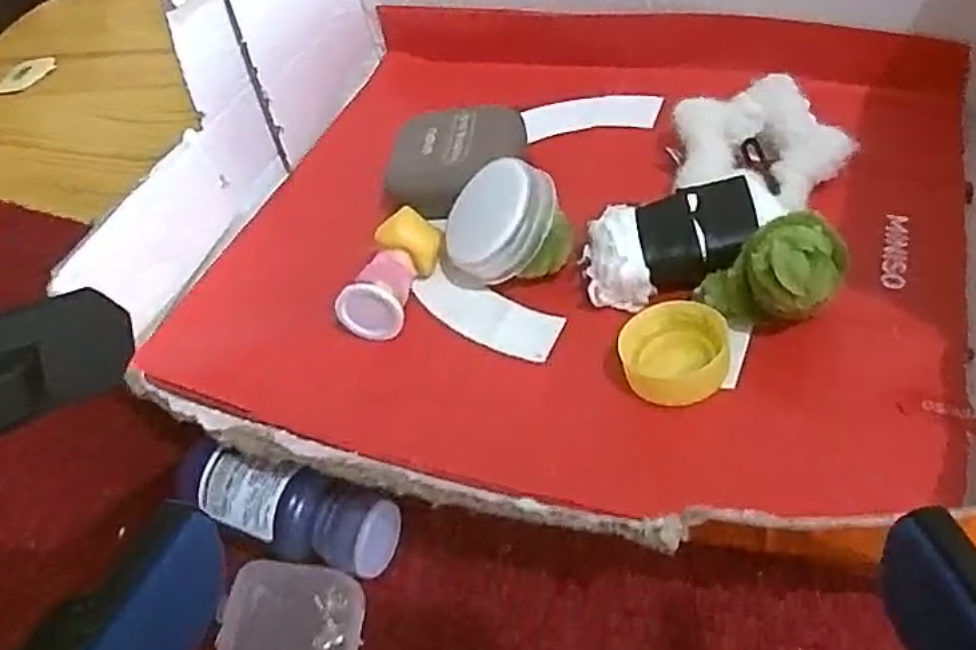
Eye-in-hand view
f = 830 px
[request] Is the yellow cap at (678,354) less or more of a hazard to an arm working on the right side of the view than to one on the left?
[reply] more
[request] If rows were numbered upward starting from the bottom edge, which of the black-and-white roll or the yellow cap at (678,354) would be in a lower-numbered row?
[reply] the yellow cap
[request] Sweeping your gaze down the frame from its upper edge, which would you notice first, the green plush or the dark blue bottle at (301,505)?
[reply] the green plush
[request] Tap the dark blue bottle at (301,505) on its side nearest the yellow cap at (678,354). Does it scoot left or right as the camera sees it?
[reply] left
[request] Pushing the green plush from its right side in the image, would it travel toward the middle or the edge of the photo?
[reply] the middle
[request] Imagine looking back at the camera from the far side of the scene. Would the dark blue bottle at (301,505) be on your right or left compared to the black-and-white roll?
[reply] right
